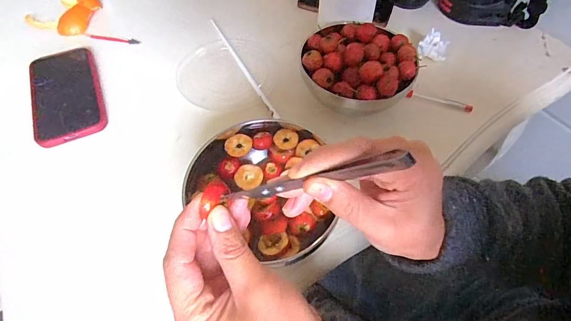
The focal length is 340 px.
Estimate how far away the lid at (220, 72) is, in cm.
50.2
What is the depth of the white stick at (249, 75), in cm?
50.5
